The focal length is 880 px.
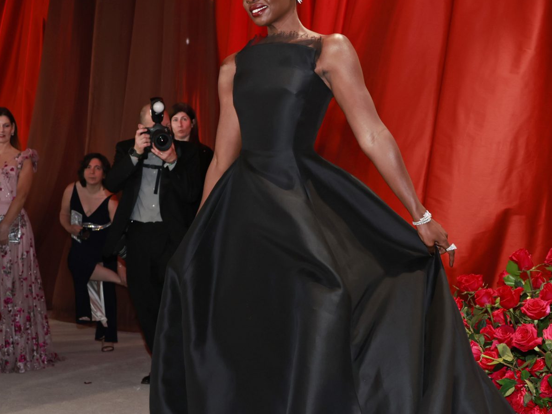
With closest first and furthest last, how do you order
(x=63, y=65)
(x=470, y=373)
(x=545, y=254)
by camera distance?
(x=470, y=373)
(x=545, y=254)
(x=63, y=65)

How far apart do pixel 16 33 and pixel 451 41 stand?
5651 mm

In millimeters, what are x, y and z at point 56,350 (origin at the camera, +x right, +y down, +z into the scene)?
(-1401, 915, 5608)

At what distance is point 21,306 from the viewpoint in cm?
501

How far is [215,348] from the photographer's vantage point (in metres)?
2.23

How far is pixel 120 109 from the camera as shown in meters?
6.70

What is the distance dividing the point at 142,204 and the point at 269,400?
2.32 meters

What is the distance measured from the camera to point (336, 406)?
1.94 meters

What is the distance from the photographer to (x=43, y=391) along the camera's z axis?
431cm

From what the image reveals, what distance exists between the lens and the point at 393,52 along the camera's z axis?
4.07 metres

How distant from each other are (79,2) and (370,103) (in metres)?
5.62

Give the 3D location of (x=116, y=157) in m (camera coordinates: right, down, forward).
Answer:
(-0.81, -0.25, 4.46)

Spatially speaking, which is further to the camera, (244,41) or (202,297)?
(244,41)

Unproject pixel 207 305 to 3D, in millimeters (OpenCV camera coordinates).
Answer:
(-176, 256, 2273)

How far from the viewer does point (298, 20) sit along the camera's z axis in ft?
7.63

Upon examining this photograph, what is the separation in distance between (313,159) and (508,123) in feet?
5.67

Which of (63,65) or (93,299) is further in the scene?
(63,65)

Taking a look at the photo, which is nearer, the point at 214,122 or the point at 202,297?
the point at 202,297

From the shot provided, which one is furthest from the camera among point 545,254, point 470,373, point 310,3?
point 310,3

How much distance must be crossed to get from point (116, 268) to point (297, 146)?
3.62m

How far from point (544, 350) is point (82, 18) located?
222 inches

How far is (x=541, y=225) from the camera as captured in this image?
3.72m

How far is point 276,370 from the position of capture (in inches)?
84.3
